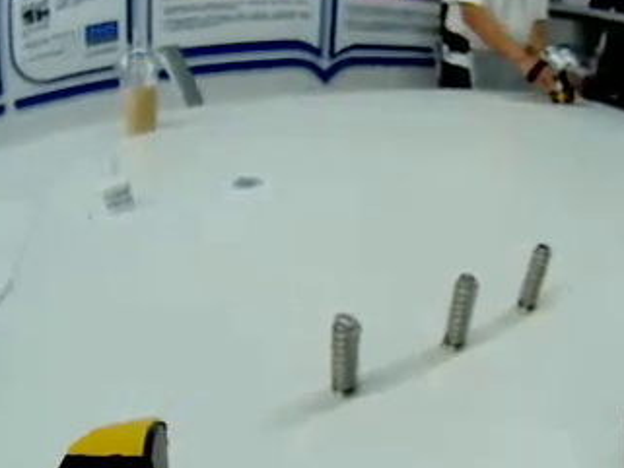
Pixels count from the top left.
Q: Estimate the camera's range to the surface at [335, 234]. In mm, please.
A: 419 mm.
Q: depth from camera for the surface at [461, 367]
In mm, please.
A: 253 mm.
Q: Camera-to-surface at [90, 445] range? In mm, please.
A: 78 mm.
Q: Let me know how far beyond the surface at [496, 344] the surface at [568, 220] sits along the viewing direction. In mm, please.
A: 168 mm.
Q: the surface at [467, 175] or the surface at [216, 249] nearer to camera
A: The surface at [216, 249].
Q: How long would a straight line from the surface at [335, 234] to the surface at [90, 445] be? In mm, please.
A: 353 mm.
